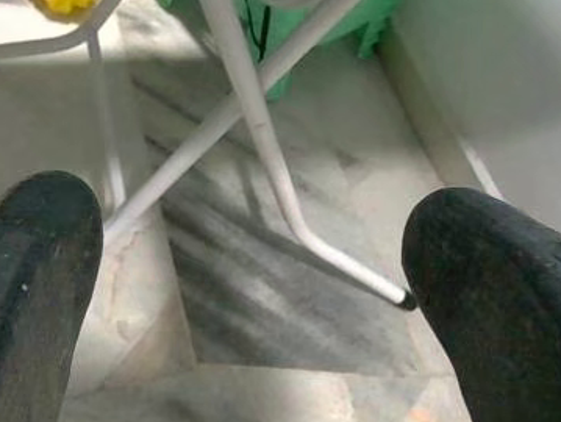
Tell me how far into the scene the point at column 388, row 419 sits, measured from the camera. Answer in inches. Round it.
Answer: Estimated at 35 inches.
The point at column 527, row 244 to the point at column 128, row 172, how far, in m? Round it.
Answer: Straight line: 0.92 metres.
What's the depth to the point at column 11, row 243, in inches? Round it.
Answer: 3 inches from the camera.
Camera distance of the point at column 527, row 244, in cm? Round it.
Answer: Maybe 8 centimetres.
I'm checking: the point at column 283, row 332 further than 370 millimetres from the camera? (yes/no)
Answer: Yes
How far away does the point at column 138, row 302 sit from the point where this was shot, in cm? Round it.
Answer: It's 86 centimetres away.
